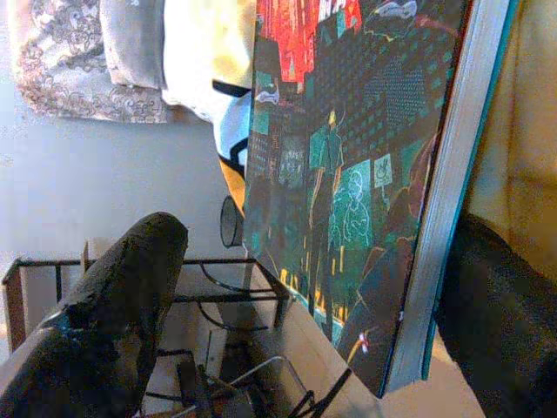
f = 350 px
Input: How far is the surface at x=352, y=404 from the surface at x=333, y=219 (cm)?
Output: Around 116.9cm.
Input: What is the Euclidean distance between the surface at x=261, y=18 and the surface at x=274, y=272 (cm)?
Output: Around 12.9cm.
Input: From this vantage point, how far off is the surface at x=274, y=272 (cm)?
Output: Around 17.7cm.
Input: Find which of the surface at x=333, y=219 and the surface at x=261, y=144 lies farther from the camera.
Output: The surface at x=261, y=144.
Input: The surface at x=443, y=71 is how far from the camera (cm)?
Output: Around 7.1cm.
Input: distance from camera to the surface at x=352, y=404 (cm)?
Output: Around 109.1cm.
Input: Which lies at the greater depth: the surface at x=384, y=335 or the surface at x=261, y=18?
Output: The surface at x=261, y=18.
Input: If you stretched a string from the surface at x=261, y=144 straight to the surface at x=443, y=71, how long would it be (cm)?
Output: Around 12.3cm.
